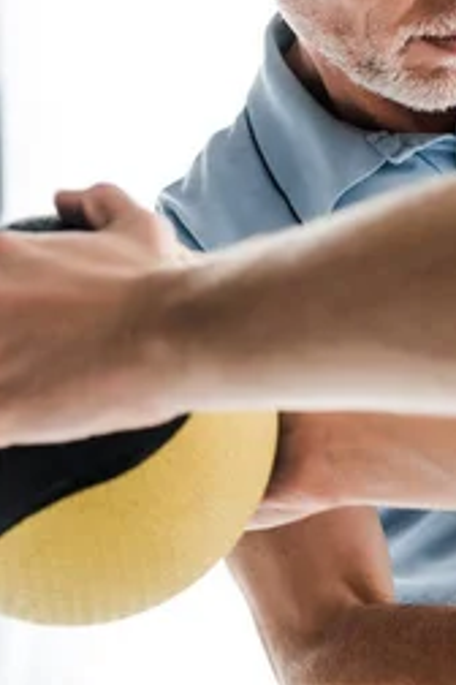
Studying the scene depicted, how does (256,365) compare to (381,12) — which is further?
(381,12)

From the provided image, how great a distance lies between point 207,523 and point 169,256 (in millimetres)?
179

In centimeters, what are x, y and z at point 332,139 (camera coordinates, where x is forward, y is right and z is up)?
(177, 9, 18)

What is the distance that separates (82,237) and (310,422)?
305 mm

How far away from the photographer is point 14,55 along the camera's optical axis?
8.68ft

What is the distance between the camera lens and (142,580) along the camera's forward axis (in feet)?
3.58

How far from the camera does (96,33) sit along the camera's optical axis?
2.62m

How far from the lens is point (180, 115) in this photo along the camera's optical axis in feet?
8.43

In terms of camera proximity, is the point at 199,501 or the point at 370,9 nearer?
the point at 199,501

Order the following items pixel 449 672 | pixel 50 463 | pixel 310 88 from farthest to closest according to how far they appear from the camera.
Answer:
pixel 310 88, pixel 449 672, pixel 50 463

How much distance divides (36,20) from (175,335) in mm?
1849

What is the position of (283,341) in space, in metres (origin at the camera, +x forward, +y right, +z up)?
(0.82, 0.02, 0.00)

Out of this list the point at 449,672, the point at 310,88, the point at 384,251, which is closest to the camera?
the point at 384,251

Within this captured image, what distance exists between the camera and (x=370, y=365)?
0.81 metres

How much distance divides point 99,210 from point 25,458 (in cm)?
15

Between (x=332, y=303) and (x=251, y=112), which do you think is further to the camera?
(x=251, y=112)

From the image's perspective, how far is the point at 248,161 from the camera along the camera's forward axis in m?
1.81

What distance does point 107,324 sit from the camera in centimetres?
89

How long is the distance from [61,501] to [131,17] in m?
1.60

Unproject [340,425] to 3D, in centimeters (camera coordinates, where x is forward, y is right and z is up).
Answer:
(126, 7, -5)

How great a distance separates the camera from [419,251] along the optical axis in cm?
79

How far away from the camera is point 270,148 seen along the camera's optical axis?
5.93 feet

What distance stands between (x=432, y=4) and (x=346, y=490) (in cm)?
59
